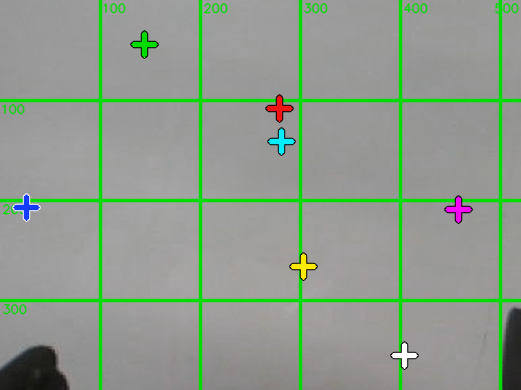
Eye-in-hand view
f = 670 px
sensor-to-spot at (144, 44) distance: 311 mm
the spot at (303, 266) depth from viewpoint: 303 mm
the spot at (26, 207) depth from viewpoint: 330 mm
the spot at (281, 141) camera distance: 302 mm
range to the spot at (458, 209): 291 mm
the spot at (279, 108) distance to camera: 301 mm
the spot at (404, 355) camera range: 302 mm
